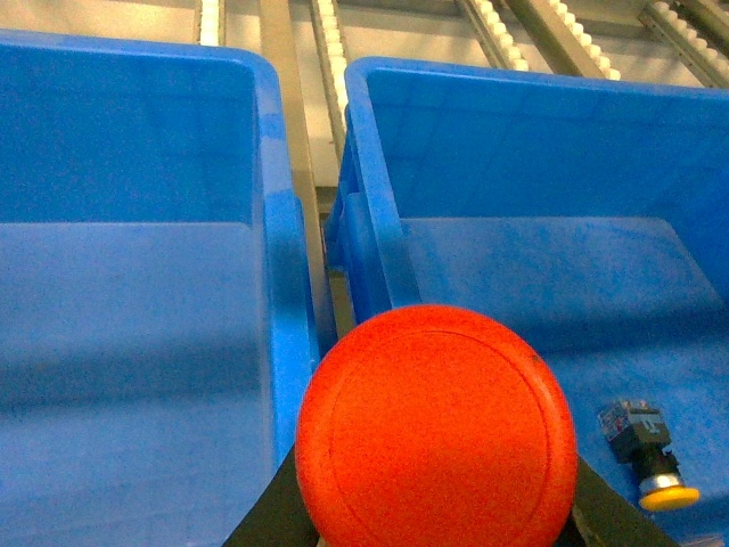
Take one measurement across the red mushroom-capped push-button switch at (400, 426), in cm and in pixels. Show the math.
True span ≈ 3.7 cm
Edges: (297, 426), (573, 426)
Span in pixels = 573 - 297 = 276 px
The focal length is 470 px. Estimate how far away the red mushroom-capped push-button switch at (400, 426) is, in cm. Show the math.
Depth = focal length * true span / span in pixels = 470 * 3.7 / 276 = 6.3 cm
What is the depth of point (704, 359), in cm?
44.2
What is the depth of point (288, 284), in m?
0.205
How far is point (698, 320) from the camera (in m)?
0.467
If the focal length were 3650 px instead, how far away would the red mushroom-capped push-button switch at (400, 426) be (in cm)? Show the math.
Depth = focal length * true span / span in pixels = 3650 * 3.7 / 276 = 48.9 cm
